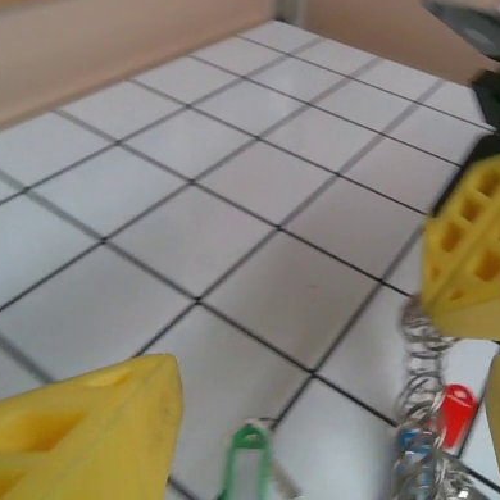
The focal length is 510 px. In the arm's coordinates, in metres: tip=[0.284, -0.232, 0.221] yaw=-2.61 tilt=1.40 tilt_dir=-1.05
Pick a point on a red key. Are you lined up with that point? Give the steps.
Red key: at (458, 408)
Spot straight below the gripper: below the picture
Error right in the picture ~ 0.101 m
Error up in the picture ~ 0.123 m
Picture right, in the arm's axes = (cos(yaw), sin(yaw)) = (cos(-2.61), sin(-2.61)) = (-0.862, -0.507)
Picture up, in the arm's axes = (-sin(yaw), cos(yaw)) = (0.507, -0.862)
Move = error right * picture right + error up * picture up = 0.101 * (-0.862, -0.507) + 0.123 * (0.507, -0.862) = (-0.025, -0.157) m
New position = tip + move = (0.284, -0.232) + (-0.025, -0.157) = (0.259, -0.389) m
Length of the move = sqrt((-0.025)**2 + (-0.157)**2) = 0.159 m
Lined up (within 0.02 m)? 0.159 >= 0.02, so no
